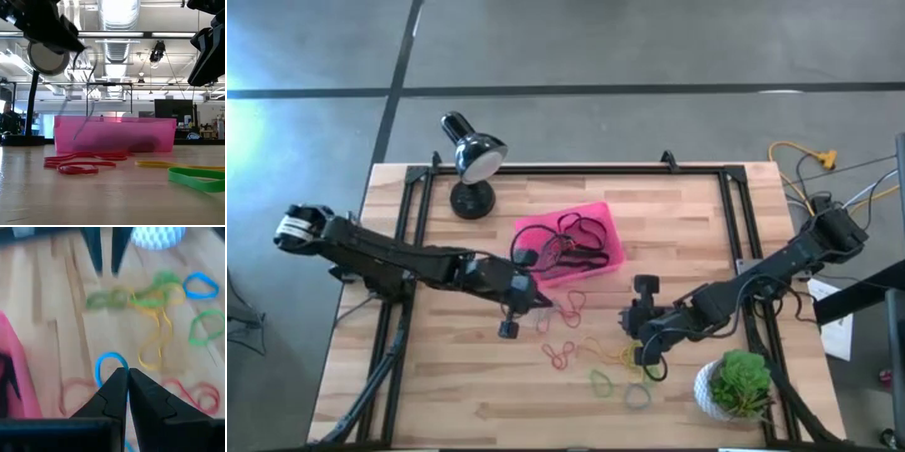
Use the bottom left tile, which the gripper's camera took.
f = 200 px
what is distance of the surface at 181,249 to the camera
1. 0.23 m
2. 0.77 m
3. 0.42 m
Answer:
3
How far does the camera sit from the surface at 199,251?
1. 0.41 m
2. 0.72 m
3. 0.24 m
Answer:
1
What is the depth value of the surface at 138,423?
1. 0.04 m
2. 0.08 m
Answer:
2
